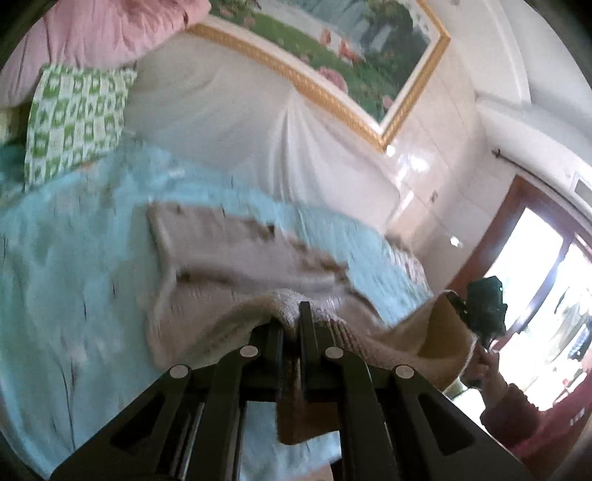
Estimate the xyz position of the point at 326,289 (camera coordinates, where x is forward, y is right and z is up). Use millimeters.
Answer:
(474, 75, -85)

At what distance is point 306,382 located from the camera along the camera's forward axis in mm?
68

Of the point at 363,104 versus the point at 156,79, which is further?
the point at 363,104

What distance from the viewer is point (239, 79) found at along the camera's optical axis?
522 mm

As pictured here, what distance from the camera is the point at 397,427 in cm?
5.0

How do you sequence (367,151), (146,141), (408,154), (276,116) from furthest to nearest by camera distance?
(408,154)
(367,151)
(276,116)
(146,141)

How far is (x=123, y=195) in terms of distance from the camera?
1.119ft

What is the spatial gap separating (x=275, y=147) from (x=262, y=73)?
0.846 feet

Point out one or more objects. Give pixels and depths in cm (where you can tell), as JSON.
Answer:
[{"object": "light blue bedspread", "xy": [66, 259]}, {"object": "white headboard", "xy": [229, 122], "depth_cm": 58.5}, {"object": "pink quilt", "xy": [103, 29]}, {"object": "small beige fleece garment", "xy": [236, 259]}, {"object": "gold-framed painting", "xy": [333, 48]}, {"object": "green-and-white patterned pillow", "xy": [74, 118]}]

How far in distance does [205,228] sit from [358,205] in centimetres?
78.8

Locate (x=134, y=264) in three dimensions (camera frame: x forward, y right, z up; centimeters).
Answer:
(25.7, -21.2, -2.0)

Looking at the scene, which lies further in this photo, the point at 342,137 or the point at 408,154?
the point at 408,154

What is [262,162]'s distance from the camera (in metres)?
0.709

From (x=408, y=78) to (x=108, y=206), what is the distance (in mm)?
1455

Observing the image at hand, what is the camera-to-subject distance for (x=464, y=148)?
1414 mm

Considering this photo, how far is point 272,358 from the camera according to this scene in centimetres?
7.7

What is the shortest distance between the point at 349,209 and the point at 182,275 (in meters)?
0.854

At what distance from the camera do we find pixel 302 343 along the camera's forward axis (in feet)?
0.288
